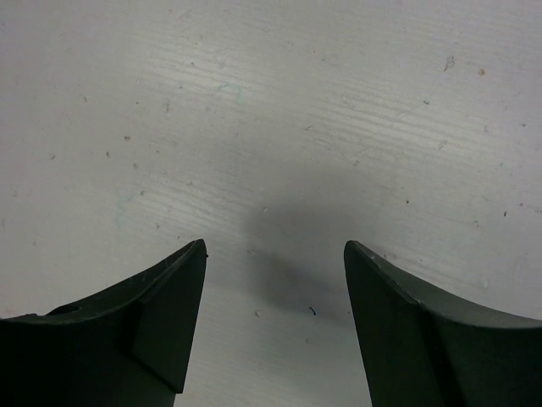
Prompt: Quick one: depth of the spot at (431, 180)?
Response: 16.4 cm.

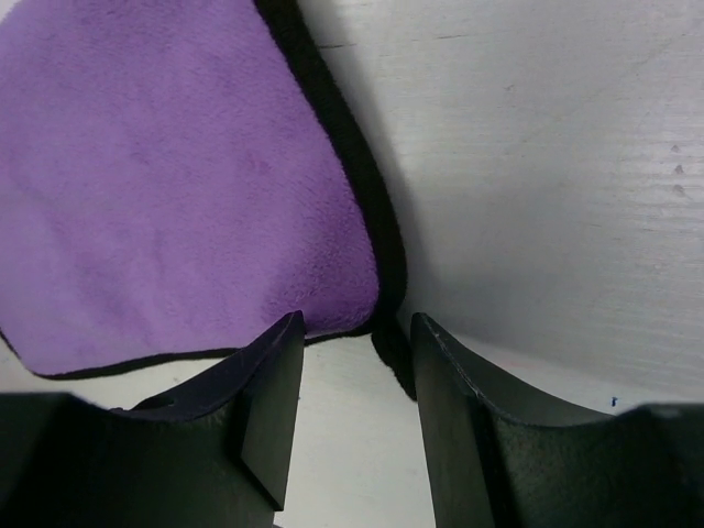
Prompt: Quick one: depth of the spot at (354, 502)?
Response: 22.8 cm.

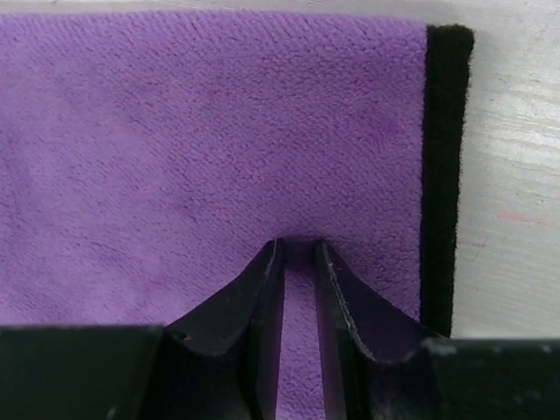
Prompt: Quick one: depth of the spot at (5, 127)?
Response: 15.6 cm.

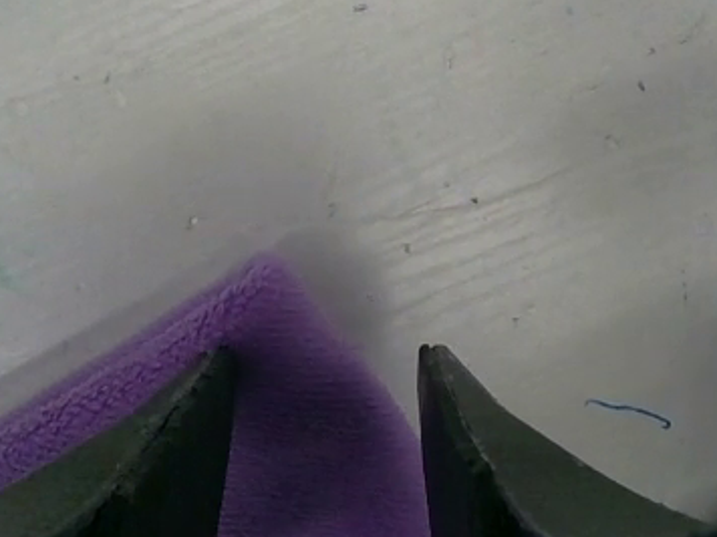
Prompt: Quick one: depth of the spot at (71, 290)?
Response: 16.7 cm.

